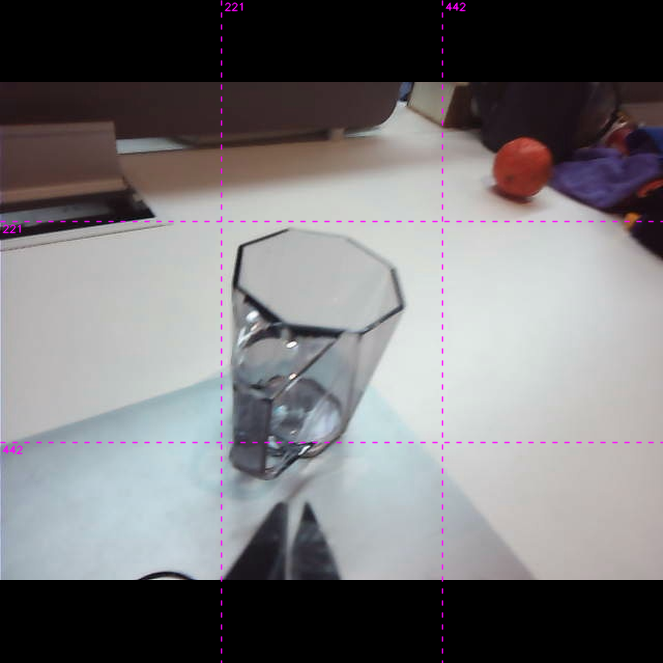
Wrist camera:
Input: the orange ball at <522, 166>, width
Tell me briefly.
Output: Close to 0.077 m.
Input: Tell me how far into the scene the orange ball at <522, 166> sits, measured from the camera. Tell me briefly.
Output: It's roughly 0.619 m from the lens.
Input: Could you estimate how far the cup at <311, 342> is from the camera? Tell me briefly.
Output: I'd estimate 0.191 m.
